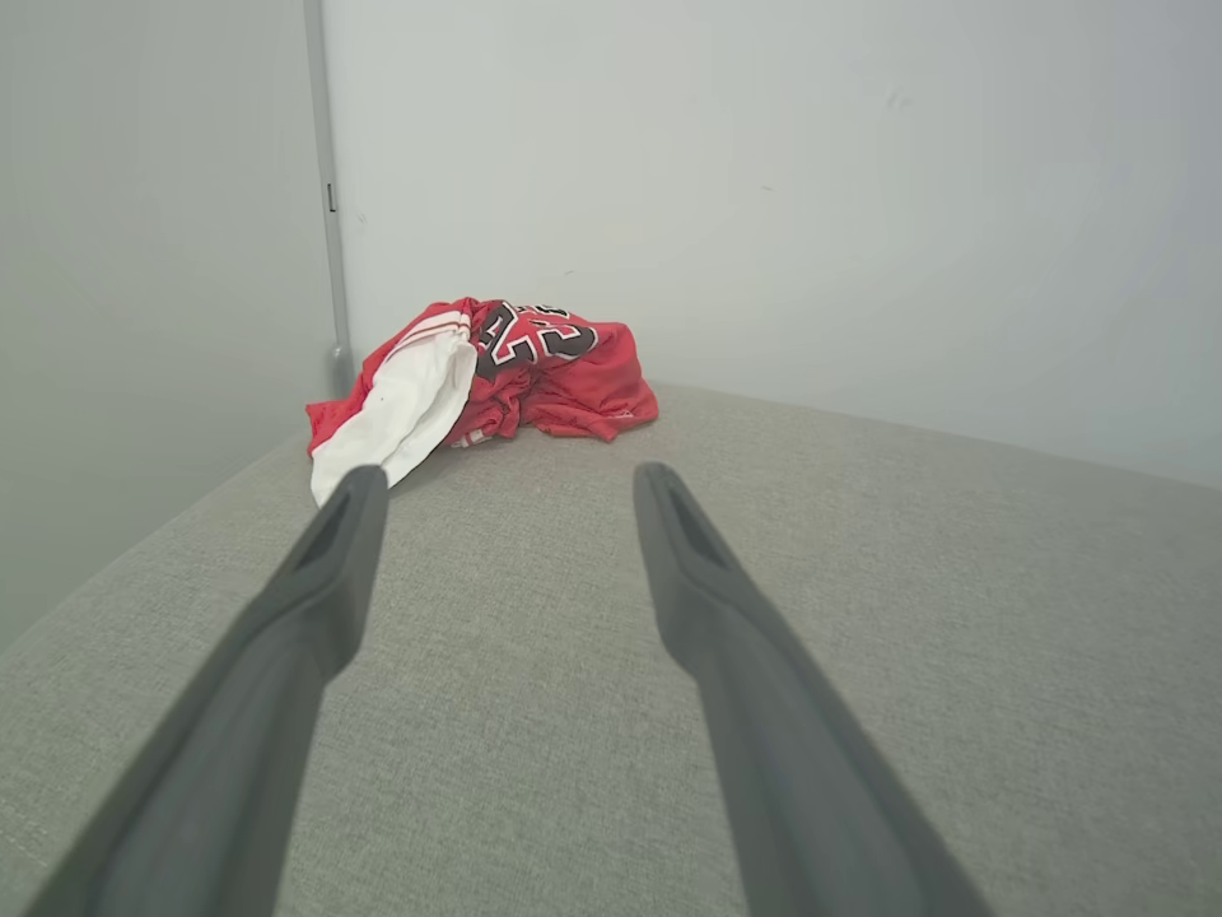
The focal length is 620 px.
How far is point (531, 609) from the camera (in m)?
0.29
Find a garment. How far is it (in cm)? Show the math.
Location: (379, 428)
Edges: (311, 477), (473, 345)
Size in the image = √((473 − 311)² + (477 − 345)²) = 209 px
Actual size ≈ 13.1 cm
Distance from the camera = focal length × actual size / size in the image = 620 × 13.1 / 209 = 38.9 cm
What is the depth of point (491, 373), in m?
0.42
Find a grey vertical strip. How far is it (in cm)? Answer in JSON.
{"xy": [340, 326], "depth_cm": 92.4}
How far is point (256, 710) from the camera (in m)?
0.06
